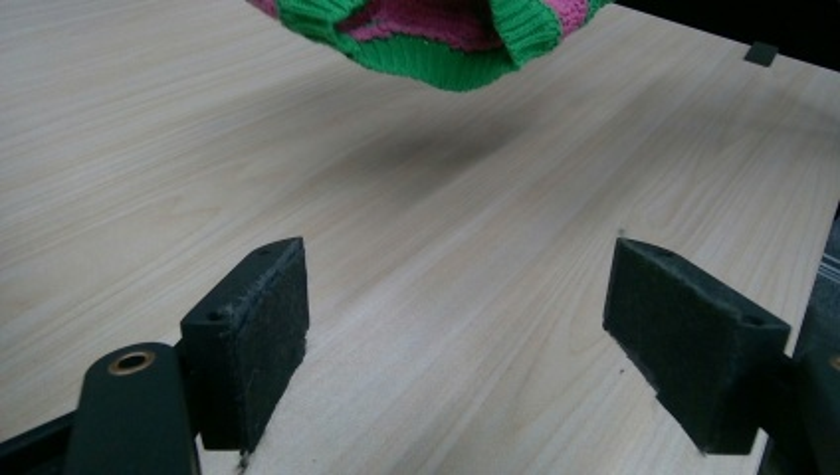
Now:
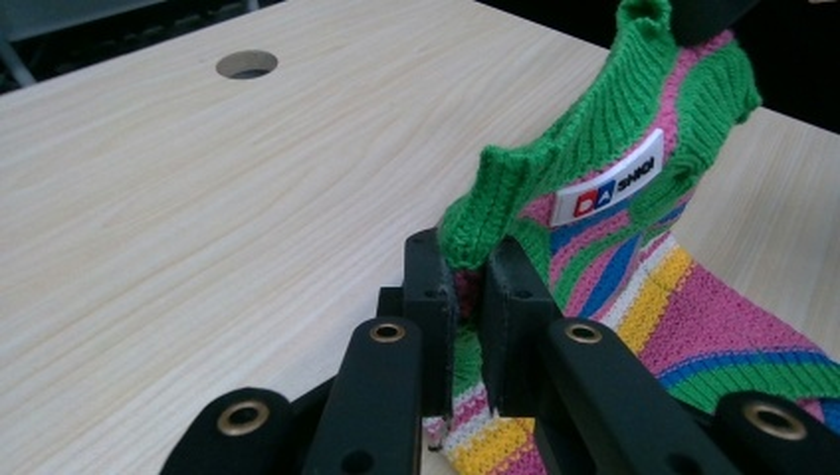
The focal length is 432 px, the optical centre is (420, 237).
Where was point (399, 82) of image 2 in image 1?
out of view
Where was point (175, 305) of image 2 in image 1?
[191, 95]
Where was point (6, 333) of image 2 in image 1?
[70, 102]
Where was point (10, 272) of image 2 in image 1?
[70, 75]
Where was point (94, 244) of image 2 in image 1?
[131, 65]
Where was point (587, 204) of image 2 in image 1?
out of view
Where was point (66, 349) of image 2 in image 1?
[112, 111]
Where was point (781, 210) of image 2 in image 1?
[662, 74]
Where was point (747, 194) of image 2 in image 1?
[638, 65]
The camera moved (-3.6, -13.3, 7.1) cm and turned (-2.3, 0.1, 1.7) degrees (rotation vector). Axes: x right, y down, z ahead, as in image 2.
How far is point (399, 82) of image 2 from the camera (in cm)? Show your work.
Same point in image 1: out of view, so can't triangulate
Estimated depth ~ 34.4 cm
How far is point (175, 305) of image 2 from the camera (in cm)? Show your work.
Same point in image 1: (191, 95)
Lens distortion: small
Corrected for the turn = (191, 95) rotated by (2.3, -0.1, -1.7) degrees = (182, 82)
Disparity in y = 82 - 305 = -223 px
Pixels from centre = 82 - 237 = -155 px
Depth = (focal length * move down - pixels from centre * move ahead) / disparity = (432 * (-13.3) - (-155) * 7.1) / (-223) = (-5745.6 - (-1100.5)) / (-223) = -4645.1 / (-223) = 20.8 cm
